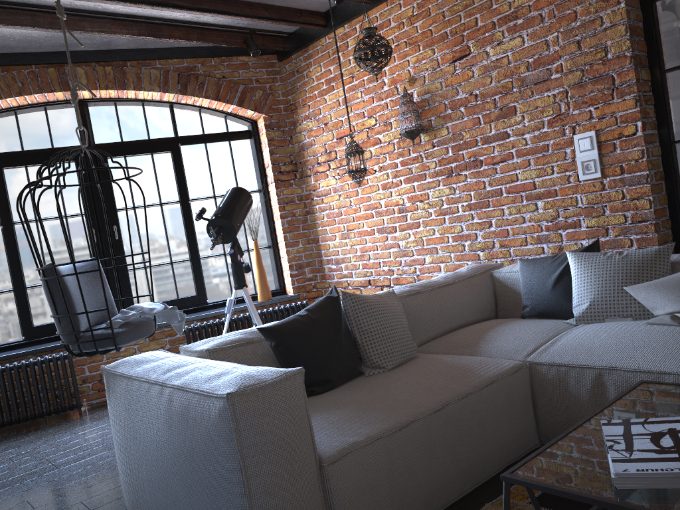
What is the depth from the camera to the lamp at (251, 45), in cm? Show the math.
Edge pixels: (250, 32), (260, 54)
Physical size across the view: about 19.9 cm
Apparent size = sqrt((260 - 250)^2 + (54 - 32)^2) = 24 px
Focal length: about 590 px
Depth = focal length * physical size / apparent size = 590 * 19.9 / 24 = 489.2 cm
